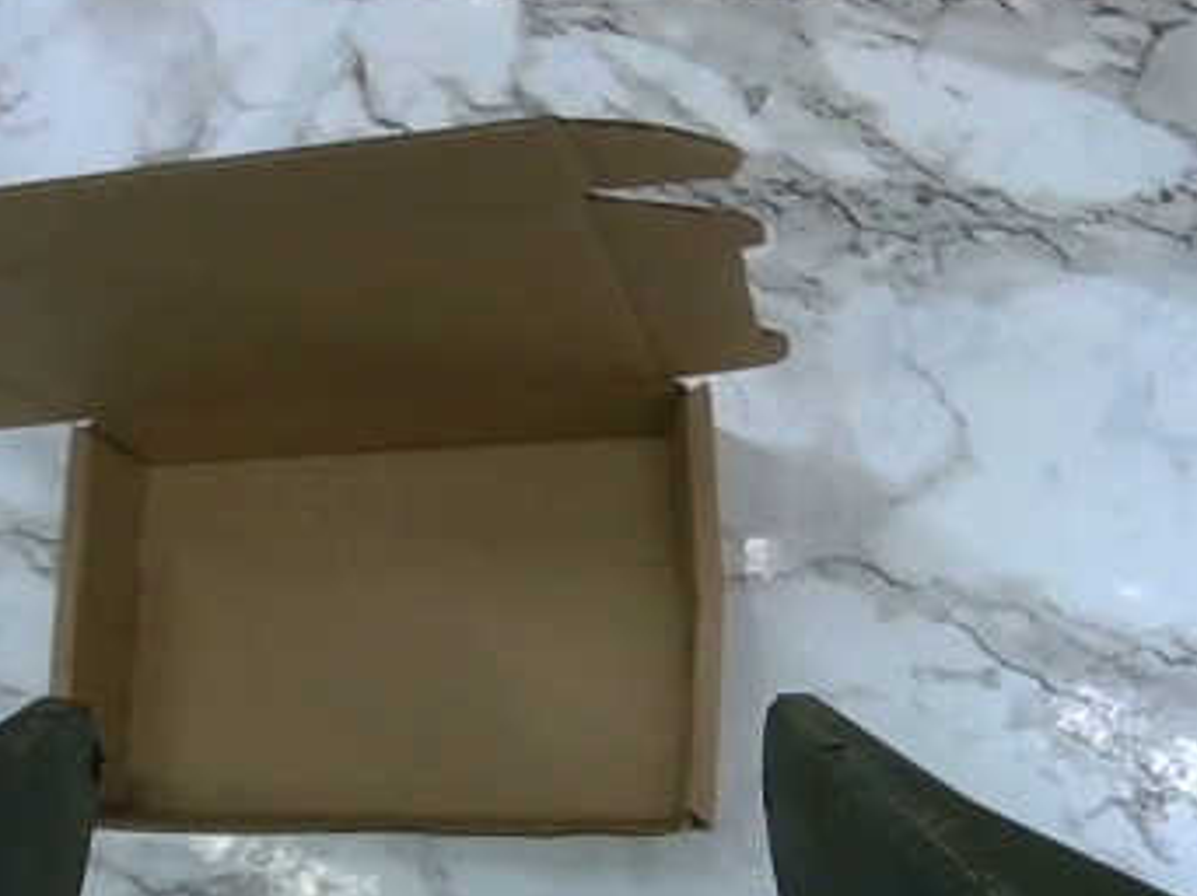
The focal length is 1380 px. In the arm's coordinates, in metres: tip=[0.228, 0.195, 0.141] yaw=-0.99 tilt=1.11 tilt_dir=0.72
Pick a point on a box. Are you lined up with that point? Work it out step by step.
Box: pixel (386, 572)
Going straight down, the gripper lands at: (624, 786)
Gap right in the picture ≈ -0.049 m
Gap up in the picture ≈ 0.045 m
Picture right, in the arm's axes = (cos(yaw), sin(yaw)) = (cos(-0.99), sin(-0.99)) = (0.549, -0.836)
Picture up, in the arm's axes = (-sin(yaw), cos(yaw)) = (0.836, 0.549)
Move = gap right × picture right + gap up × picture up = -0.049 × (0.549, -0.836) + 0.045 × (0.836, 0.549) = (0.011, 0.066) m
Target = tip + move = (0.228, 0.195) + (0.011, 0.066) = (0.239, 0.261) m
Distance to move = √(0.011² + 0.066²) = 0.067 m
Lined up (within 0.02 m)? 0.067 ≥ 0.02, so no
